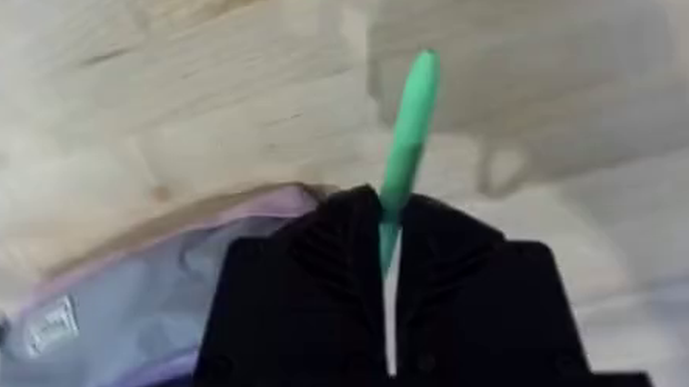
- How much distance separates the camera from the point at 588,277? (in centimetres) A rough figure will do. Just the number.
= 33
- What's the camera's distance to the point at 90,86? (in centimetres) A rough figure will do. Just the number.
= 32
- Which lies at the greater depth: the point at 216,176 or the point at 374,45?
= point at 216,176
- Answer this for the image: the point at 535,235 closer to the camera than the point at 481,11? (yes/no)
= no
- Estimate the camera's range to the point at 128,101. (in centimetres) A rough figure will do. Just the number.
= 32
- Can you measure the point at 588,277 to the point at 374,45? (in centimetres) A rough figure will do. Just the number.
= 18
